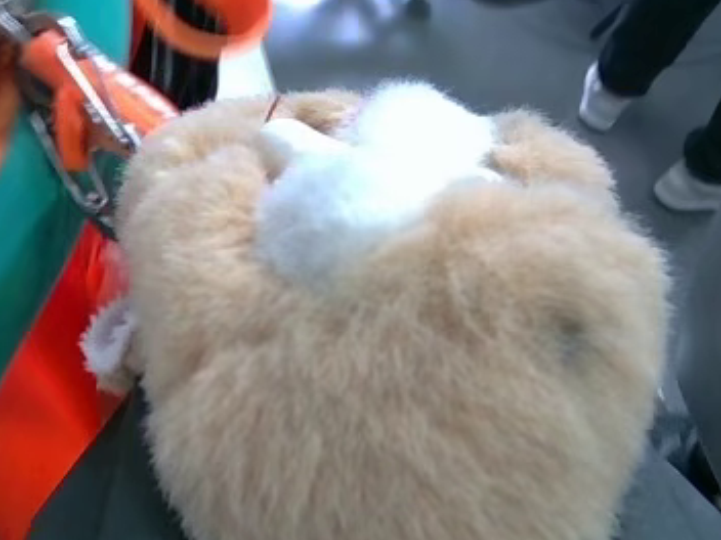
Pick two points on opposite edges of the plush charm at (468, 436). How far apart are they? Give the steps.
Actual size ~ 3.9 cm
Edge pixels: (150, 436), (642, 436)
Apparent size = 642 - 150 = 492 px
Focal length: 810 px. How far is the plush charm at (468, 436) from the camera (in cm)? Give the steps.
Distance = focal length * actual size / apparent size = 810 * 3.9 / 492 = 6.4 cm
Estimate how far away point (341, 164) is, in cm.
6.8
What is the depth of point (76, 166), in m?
0.094
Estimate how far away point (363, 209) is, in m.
0.064
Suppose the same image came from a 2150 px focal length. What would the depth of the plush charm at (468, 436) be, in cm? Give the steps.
Distance = focal length * actual size / apparent size = 2150 * 3.9 / 492 = 17.0 cm
